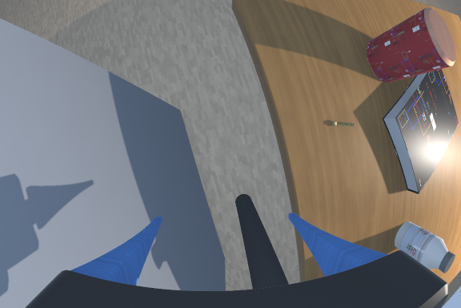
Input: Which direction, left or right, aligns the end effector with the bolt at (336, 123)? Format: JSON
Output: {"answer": "right"}
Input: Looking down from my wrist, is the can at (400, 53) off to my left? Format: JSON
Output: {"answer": false}
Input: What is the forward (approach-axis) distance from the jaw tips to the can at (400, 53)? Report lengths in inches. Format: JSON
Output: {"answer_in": 0.7}
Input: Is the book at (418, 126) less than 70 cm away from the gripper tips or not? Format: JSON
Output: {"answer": true}
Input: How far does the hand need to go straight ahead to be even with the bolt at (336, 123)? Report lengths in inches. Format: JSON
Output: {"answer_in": 3.0}
